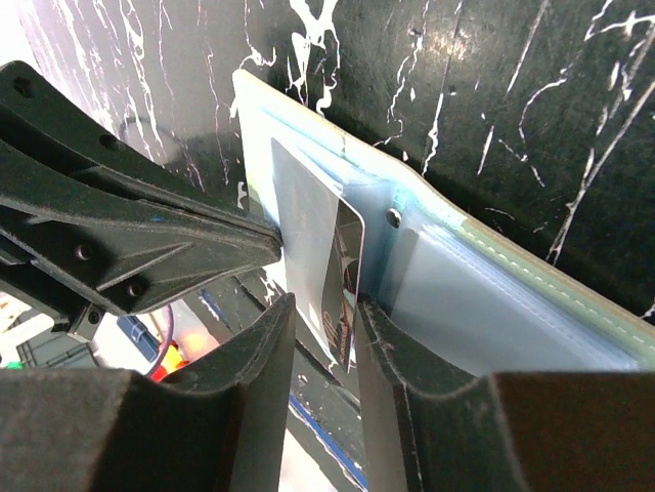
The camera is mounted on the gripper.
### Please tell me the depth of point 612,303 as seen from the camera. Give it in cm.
8.4 cm

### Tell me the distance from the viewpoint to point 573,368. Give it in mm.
89 mm

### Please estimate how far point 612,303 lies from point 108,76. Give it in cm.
33.8 cm

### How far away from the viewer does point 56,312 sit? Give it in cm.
17.1 cm

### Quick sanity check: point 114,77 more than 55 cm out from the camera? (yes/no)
no

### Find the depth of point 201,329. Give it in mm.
430 mm

